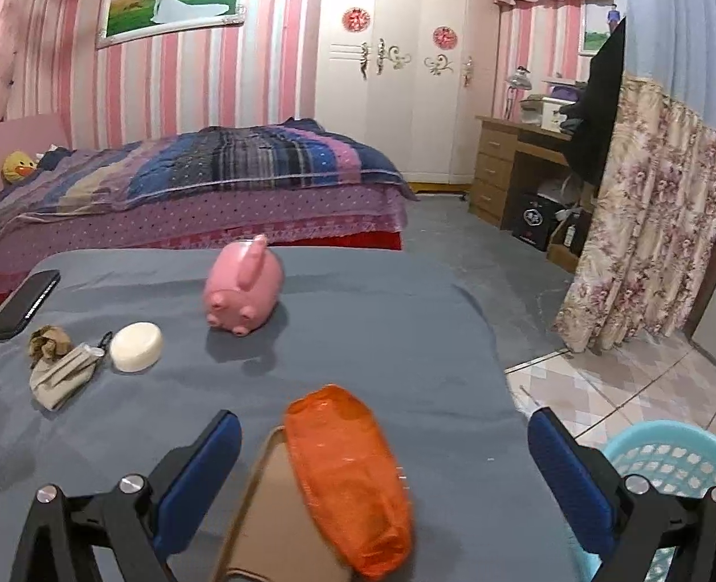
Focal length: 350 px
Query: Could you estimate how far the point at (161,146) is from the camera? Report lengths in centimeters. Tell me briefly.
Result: The point at (161,146) has a depth from the camera of 170.2 cm.
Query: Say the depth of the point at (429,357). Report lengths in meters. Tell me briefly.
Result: The point at (429,357) appears at a camera distance of 0.315 m.
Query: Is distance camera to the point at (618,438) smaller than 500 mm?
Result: Yes.
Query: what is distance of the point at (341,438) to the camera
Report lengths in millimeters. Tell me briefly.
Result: The point at (341,438) appears at a camera distance of 225 mm.
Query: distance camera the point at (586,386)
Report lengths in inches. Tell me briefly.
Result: From the viewpoint of this photo, the point at (586,386) is 37.2 in away.
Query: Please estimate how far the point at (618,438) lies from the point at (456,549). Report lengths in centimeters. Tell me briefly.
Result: Straight-line distance, the point at (618,438) to the point at (456,549): 17.1 cm.
